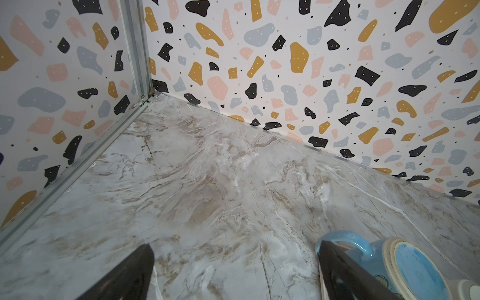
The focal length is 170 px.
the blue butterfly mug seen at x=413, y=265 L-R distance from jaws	21.9 centimeters right
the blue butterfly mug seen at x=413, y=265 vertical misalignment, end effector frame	11.9 centimeters down
